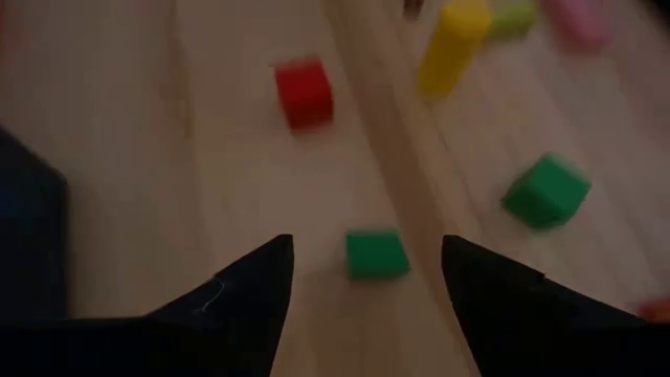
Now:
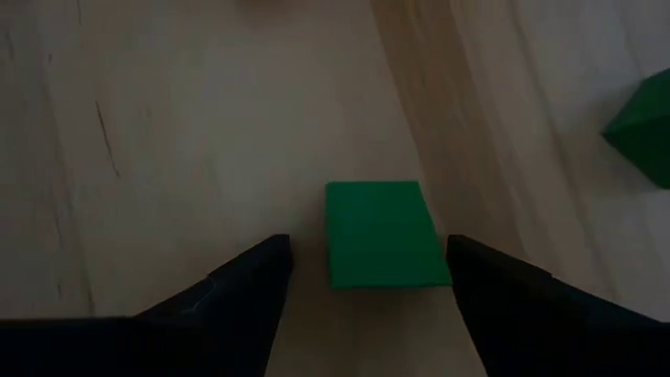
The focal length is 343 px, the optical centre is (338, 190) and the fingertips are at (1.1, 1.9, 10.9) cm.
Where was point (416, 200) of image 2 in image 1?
[395, 240]
